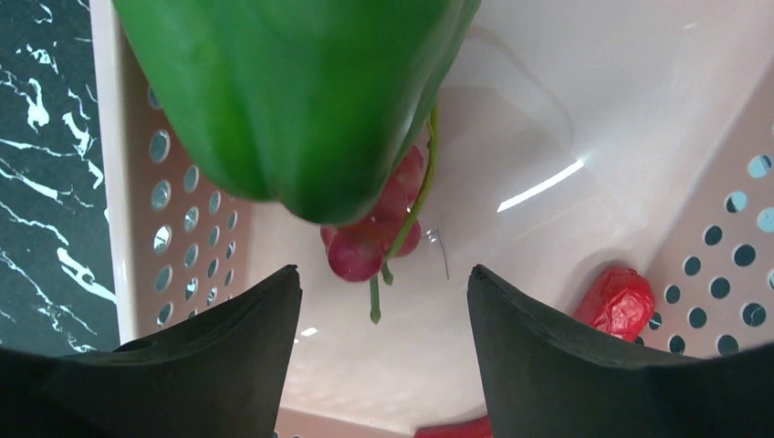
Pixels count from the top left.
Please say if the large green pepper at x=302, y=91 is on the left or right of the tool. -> left
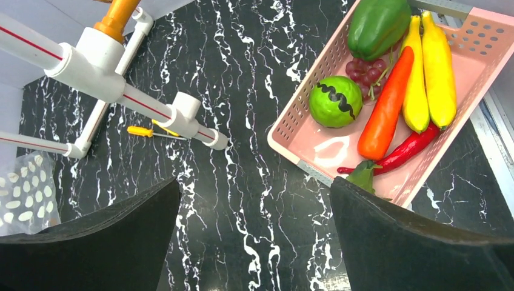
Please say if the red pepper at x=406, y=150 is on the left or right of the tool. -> right
